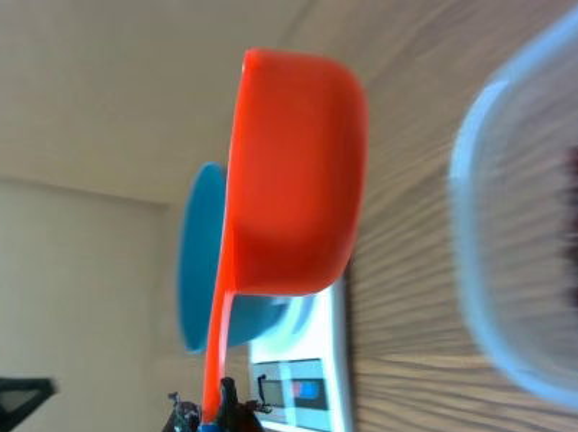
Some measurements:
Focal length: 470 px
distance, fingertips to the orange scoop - 2.5 inches
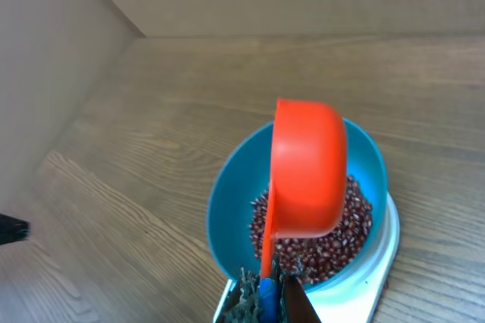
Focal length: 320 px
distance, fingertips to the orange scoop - 1.4 inches
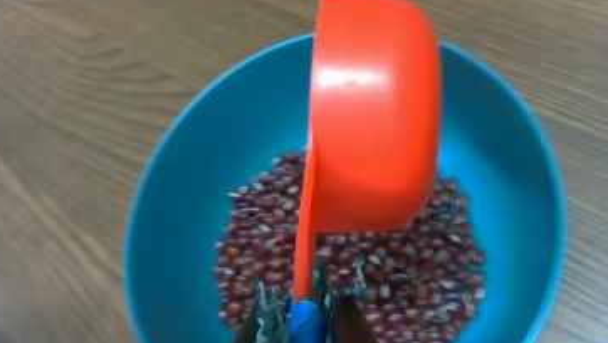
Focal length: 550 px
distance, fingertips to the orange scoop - 1.2 inches
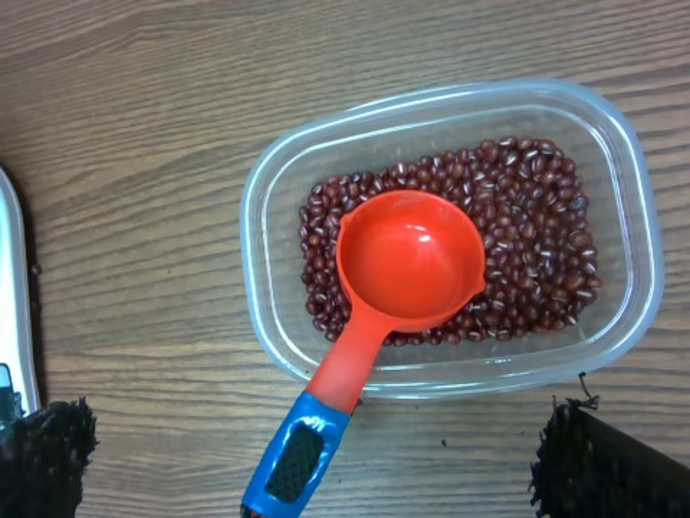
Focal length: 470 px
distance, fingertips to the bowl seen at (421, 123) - 5.5 inches
